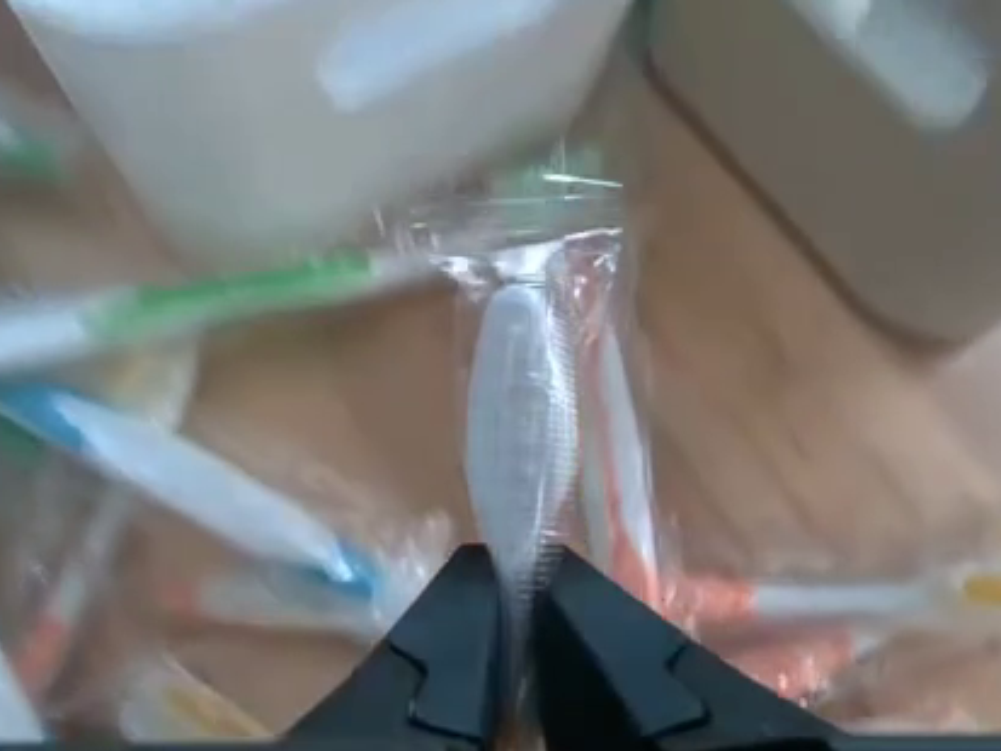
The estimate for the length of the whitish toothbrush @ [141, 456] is 79 mm.
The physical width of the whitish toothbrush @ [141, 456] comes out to 12 mm.
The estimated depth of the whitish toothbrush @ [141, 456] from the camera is 151 mm.
